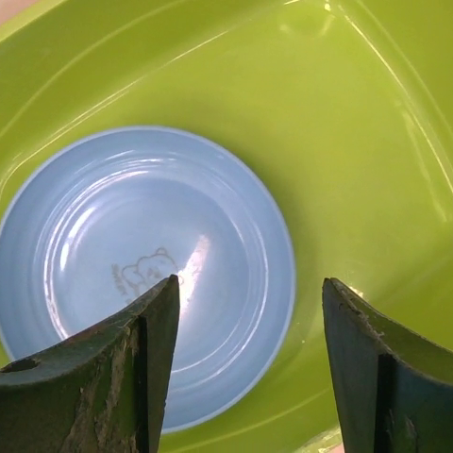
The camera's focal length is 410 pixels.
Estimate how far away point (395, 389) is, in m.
0.071
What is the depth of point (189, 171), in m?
0.283
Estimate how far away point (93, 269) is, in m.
0.293
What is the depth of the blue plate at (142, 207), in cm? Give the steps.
Physical size ≈ 19.9 cm
Opposite edges: (11, 202), (285, 333)
Size in pixels = √((285 − 11)² + (333 − 202)²) = 304 px
Distance = focal length × physical size / size in pixels = 410 × 19.9 / 304 = 26.8 cm
